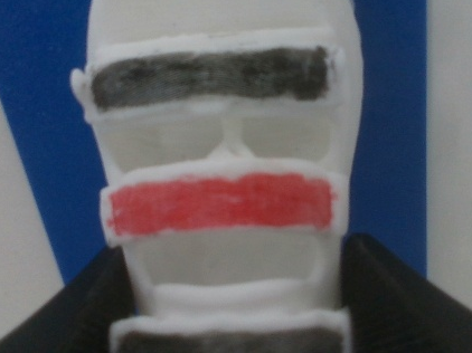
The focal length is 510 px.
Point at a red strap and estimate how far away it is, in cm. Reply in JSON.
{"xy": [219, 204], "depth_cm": 7.5}
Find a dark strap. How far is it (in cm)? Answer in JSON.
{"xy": [211, 79], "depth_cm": 7.6}
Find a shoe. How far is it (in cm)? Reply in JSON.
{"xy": [219, 152], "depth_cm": 7.9}
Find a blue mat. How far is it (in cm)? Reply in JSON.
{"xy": [39, 85], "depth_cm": 13.8}
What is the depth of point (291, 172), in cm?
7.8
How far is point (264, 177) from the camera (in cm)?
7.6
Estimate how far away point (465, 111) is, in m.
0.15
